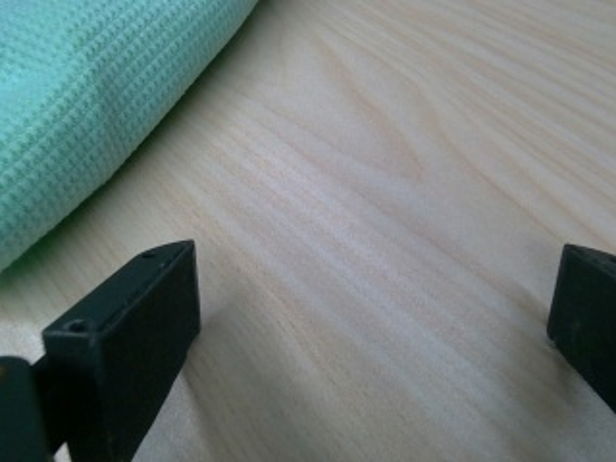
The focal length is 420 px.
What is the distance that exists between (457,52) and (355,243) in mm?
84

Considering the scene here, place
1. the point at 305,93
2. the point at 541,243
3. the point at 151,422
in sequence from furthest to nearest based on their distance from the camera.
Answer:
the point at 305,93 → the point at 541,243 → the point at 151,422

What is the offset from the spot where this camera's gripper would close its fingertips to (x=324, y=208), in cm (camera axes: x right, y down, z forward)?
(-1.1, -1.3, 0.5)

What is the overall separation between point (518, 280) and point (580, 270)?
0.099ft

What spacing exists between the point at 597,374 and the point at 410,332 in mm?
39

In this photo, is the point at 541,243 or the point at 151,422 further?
the point at 541,243

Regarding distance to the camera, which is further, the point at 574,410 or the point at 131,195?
the point at 131,195

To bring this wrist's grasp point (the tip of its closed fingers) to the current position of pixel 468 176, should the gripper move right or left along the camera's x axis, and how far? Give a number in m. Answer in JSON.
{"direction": "right", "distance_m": 0.031}

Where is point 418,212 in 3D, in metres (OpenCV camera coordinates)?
(0.031, -0.005, 0.114)

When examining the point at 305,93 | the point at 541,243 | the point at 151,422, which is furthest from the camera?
the point at 305,93

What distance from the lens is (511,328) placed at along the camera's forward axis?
0.098 metres

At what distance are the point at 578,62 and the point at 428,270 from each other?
99 mm

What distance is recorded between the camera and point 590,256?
73mm

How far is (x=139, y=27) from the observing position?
11.7 cm

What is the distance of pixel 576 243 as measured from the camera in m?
0.108

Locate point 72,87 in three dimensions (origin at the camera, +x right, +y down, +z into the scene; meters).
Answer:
(-0.059, -0.036, 0.107)

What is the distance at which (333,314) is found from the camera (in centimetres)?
10.2

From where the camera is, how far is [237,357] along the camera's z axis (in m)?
0.098

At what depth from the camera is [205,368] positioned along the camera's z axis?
97 mm

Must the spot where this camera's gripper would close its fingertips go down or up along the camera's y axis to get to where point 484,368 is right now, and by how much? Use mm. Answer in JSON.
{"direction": "down", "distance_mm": 25}

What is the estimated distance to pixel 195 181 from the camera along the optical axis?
0.403 ft

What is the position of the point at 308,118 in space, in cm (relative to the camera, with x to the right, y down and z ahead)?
(0.1, -3.6, 13.2)

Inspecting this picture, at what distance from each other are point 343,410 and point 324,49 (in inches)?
4.65

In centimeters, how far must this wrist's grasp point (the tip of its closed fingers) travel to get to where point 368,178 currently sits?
2.4

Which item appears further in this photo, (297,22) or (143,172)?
(297,22)

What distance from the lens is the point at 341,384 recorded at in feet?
0.309

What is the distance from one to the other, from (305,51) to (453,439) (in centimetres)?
12.8
